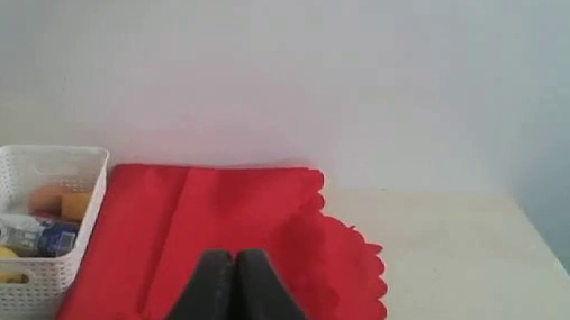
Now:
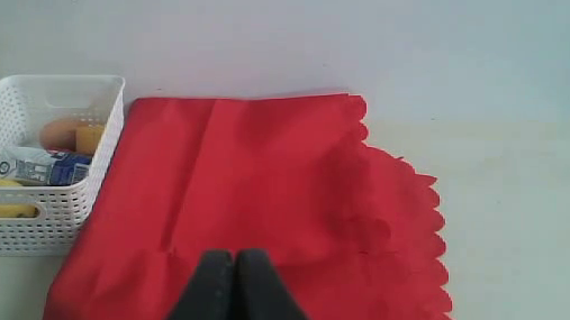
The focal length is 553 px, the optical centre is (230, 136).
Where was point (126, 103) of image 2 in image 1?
[108, 170]
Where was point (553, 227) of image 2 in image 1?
[480, 295]
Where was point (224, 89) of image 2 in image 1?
[197, 158]
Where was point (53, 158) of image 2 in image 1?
[42, 226]
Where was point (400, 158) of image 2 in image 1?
[352, 227]
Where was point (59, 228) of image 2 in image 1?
[46, 292]
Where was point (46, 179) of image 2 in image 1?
[35, 245]
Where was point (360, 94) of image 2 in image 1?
[318, 168]
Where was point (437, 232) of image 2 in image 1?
[380, 299]
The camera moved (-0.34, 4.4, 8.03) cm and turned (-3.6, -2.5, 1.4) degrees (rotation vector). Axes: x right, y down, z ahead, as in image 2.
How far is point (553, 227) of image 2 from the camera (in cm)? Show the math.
In image 1: (480, 295)
Lens distortion: small
Corrected for the turn = (480, 295) rotated by (3.6, 2.5, -1.4) degrees = (509, 254)
Shift in x = 509 - 553 = -44 px
Pixels from centre = 509 - 230 = 279 px
Depth = (focal length * move right - pixels from centre * move ahead) / shift = (553 * (-0.34) - 279 * 8.03) / (-44) = (-188.02 - 2240.37) / (-44) = -2428.39 / (-44) = 55.2 cm
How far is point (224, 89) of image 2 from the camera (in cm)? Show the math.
In image 1: (197, 158)
Lens distortion: small
Corrected for the turn = (197, 158) rotated by (3.6, 2.5, -1.4) degrees = (221, 124)
Shift in y = 124 - 89 = 35 px
Pixels from centre = 124 - 136 = -12 px
Depth = (focal length * move down - pixels from centre * move ahead) / shift = (553 * 4.4 - (-12) * 8.03) / 35 = (2433.2 - (-96.36)) / 35 = 2529.56 / 35 = 72.3 cm
